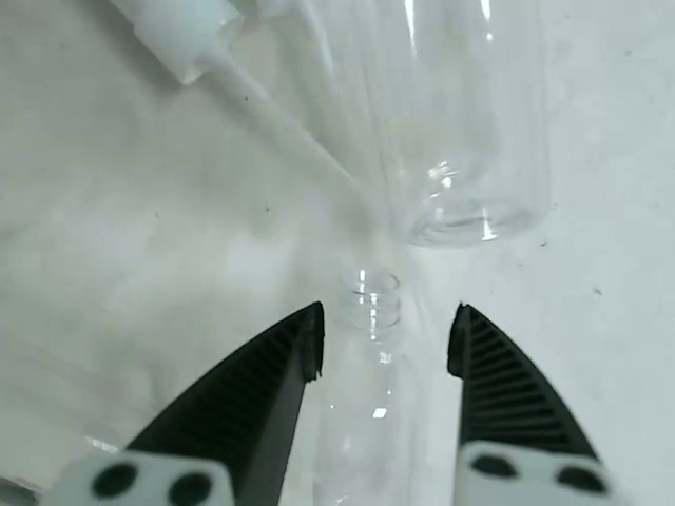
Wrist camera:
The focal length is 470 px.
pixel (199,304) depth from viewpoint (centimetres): 18.1
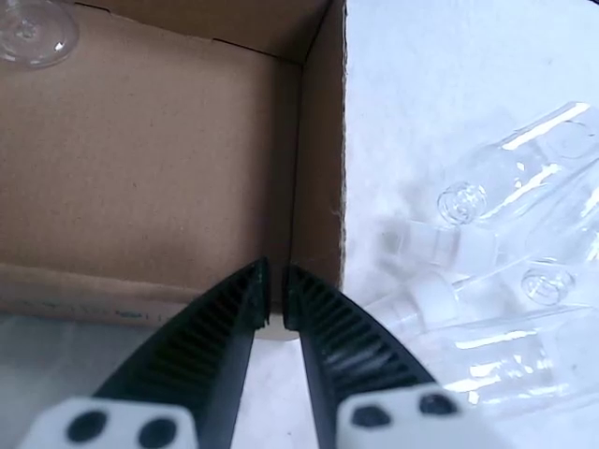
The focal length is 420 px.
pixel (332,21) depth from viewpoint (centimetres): 20.2
